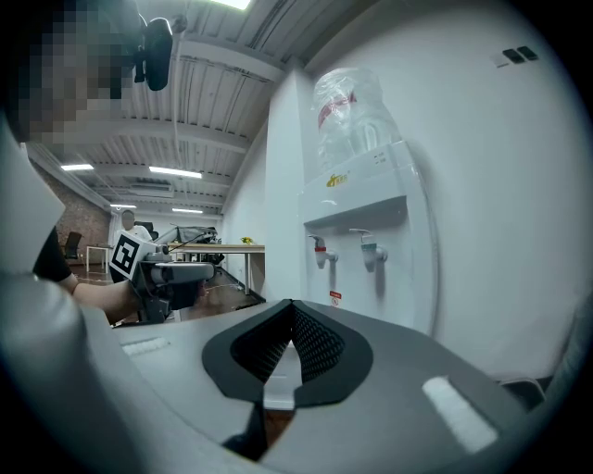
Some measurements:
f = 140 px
Depth comparison of the surface at 267,212 and the surface at 249,203: the farther is the surface at 249,203.
Measured from the camera, the closer of the surface at 251,208 and the surface at 210,170 is the surface at 251,208.
Comparing how far the surface at 246,178 and the surface at 271,137 are from the camera, the nearer is the surface at 271,137.
The surface at 359,165 lies at roughly 0.24m from the camera.
A string stretched from the surface at 210,170 to the surface at 246,178 would measure 1.91m.
The real-world distance between the surface at 251,208 and the surface at 271,137 is approximately 1.32m.
A string stretched from the surface at 249,203 to the surface at 267,212 would measure 1.44m.
